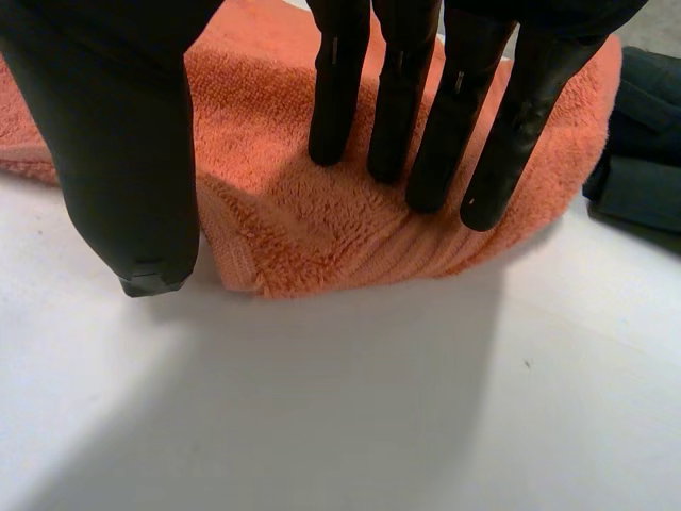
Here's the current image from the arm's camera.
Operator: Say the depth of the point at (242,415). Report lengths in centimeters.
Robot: 9.6 centimeters
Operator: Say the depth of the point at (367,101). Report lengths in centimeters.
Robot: 16.6 centimeters
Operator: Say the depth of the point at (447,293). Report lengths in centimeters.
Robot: 14.5 centimeters
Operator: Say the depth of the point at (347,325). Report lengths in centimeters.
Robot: 12.4 centimeters
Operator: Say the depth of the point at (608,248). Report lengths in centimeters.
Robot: 19.2 centimeters
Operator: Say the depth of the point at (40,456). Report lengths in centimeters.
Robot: 8.3 centimeters
